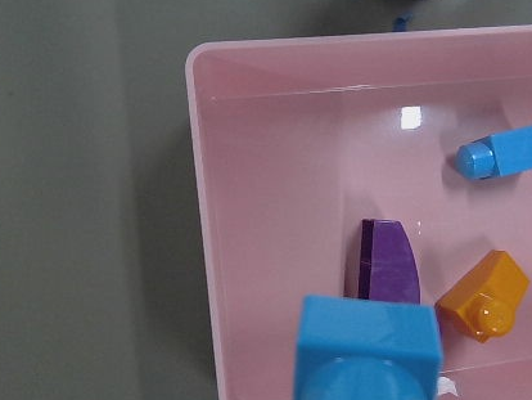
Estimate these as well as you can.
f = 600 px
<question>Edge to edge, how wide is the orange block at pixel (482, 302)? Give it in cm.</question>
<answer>Approximately 6.5 cm</answer>
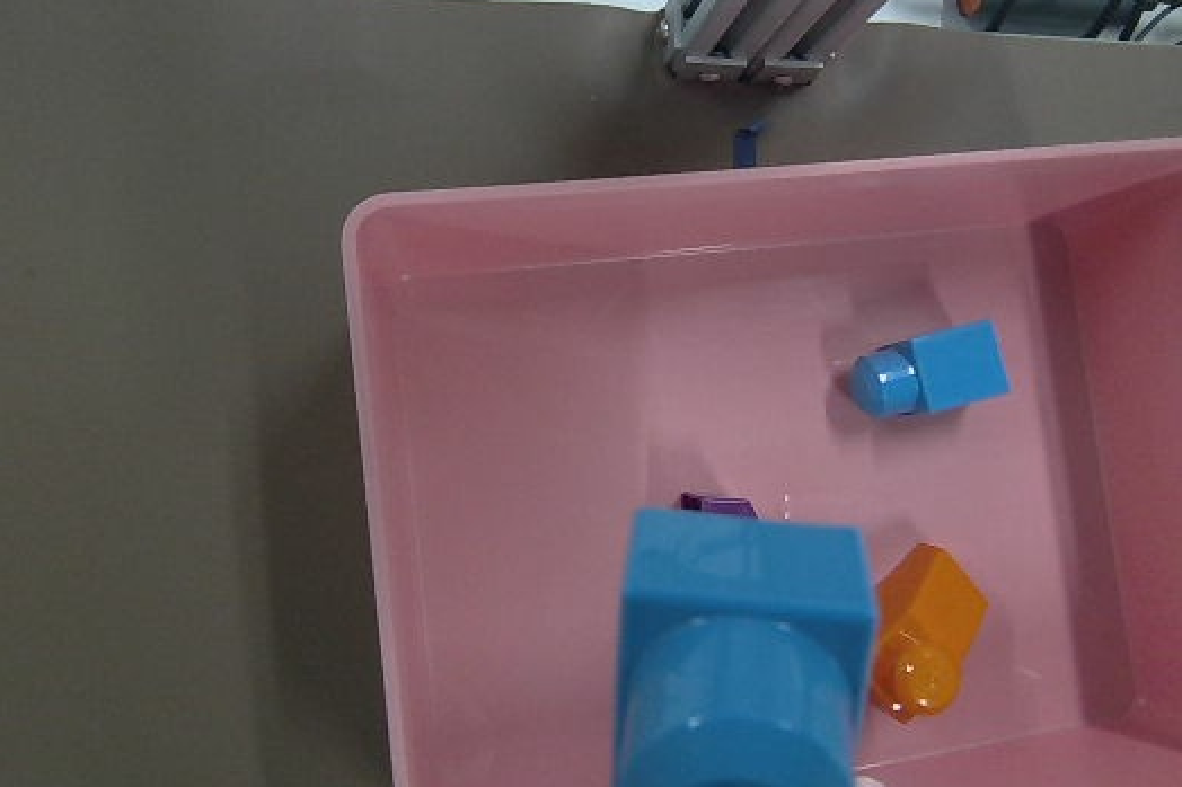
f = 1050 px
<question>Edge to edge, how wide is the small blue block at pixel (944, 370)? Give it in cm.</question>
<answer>Approximately 3.1 cm</answer>
